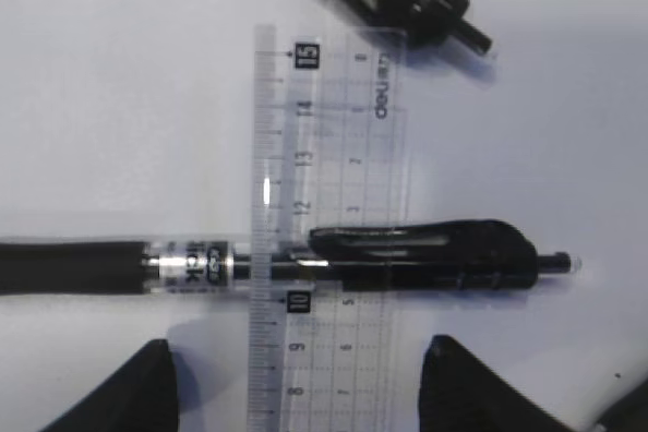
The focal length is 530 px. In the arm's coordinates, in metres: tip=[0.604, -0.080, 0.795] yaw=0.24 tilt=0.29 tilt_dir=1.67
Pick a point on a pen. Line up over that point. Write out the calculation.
Pen: at (246, 265)
Where the gripper would land: (294, 349)
Offset right in the picture ≈ -0.012 m
Offset up in the picture ≈ 0.020 m
Picture right, in the arm's axes = (cos(yaw), sin(yaw)) = (cos(0.24), sin(0.24)) = (0.971, 0.238)
Picture up, in the arm's axes = (-sin(yaw), cos(yaw)) = (-0.238, 0.971)
Move = offset right * picture right + offset up * picture up = -0.012 * (0.971, 0.238) + 0.020 * (-0.238, 0.971) = (-0.016, 0.017) m
New position = tip + move = (0.604, -0.080) + (-0.016, 0.017) = (0.588, -0.063) m
Distance to move = sqrt((-0.016)^2 + 0.017^2) = 0.023 m
Lined up to begin with (within 0.02 m)? 0.023 >= 0.02, so no
